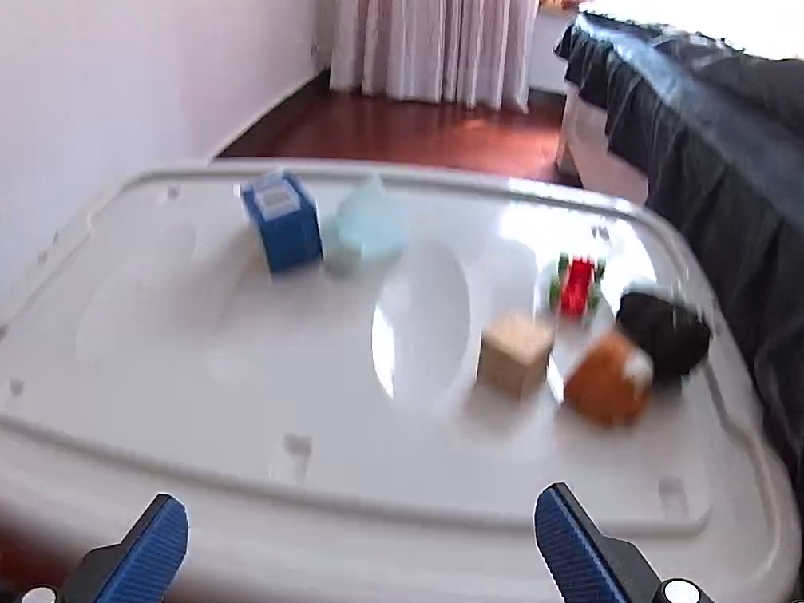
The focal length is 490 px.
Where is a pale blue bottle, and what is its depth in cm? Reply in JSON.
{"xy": [366, 228], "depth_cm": 37.8}
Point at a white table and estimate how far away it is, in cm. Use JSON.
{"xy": [279, 531], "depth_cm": 23.8}
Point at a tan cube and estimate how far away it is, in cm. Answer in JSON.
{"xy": [516, 356], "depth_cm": 28.1}
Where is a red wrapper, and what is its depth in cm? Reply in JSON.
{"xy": [575, 284], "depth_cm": 35.4}
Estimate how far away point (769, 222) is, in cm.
28.6
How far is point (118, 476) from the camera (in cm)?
25.7
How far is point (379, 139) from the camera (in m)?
1.497
